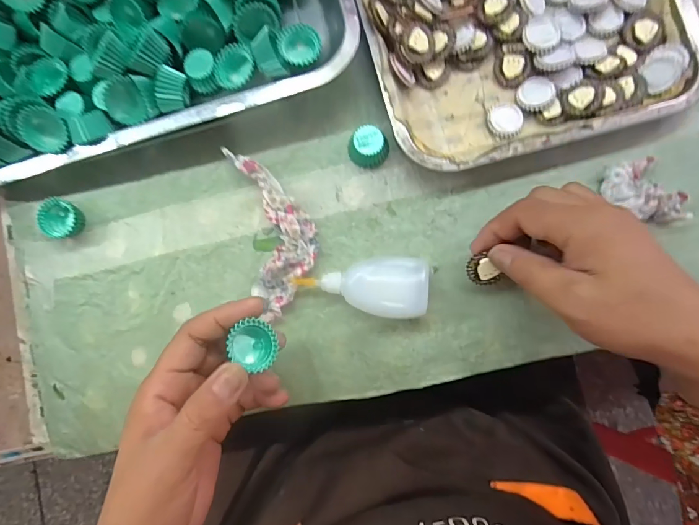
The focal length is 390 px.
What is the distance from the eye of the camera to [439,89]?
12.58 inches

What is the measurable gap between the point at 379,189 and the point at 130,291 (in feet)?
0.724

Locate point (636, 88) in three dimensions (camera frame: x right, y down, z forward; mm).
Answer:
(215, -130, 297)

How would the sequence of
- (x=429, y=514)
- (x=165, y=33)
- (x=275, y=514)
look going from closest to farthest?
(x=429, y=514) → (x=165, y=33) → (x=275, y=514)

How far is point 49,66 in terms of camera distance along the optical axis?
312 mm

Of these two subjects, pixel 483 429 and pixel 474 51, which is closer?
pixel 474 51

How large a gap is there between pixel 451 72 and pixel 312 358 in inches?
10.05

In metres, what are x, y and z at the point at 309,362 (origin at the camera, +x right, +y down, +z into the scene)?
(-0.031, 0.079, 0.310)

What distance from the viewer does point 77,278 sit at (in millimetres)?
322

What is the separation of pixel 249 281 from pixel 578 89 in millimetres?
293

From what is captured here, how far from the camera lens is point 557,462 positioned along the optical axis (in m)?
0.367

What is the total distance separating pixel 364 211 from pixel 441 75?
12.3 centimetres

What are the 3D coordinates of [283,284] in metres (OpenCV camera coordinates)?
(-0.052, 0.017, 0.307)

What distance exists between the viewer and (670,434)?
0.250m

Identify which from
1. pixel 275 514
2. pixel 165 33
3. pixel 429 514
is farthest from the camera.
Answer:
pixel 275 514

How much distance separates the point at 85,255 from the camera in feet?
1.067

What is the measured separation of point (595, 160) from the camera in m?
0.308

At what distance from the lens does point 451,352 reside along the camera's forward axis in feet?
0.999

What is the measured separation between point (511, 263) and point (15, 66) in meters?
0.400

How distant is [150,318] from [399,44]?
29.1 cm

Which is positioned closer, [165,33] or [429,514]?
[429,514]

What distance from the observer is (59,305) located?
1.060ft
